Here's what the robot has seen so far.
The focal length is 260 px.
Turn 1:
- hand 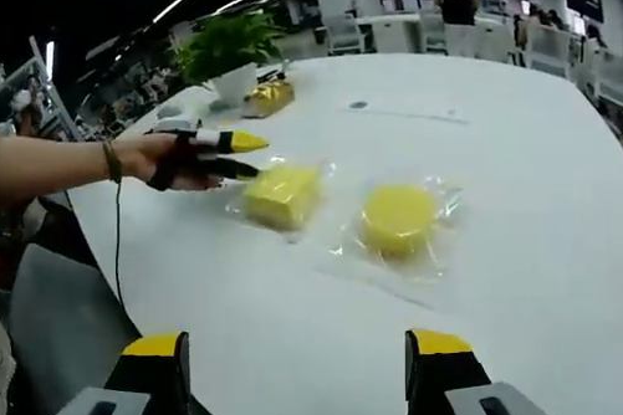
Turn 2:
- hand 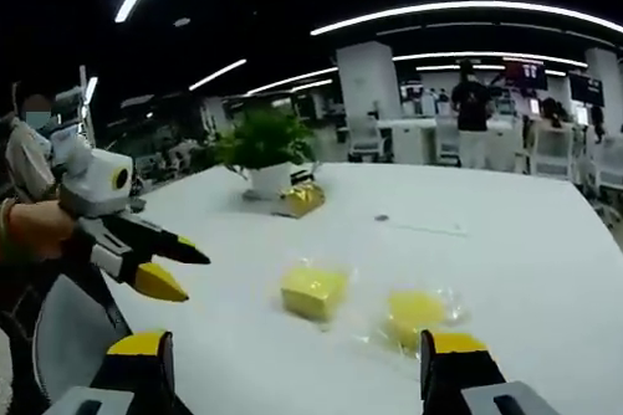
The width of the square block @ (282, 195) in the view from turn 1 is 10 centimeters.
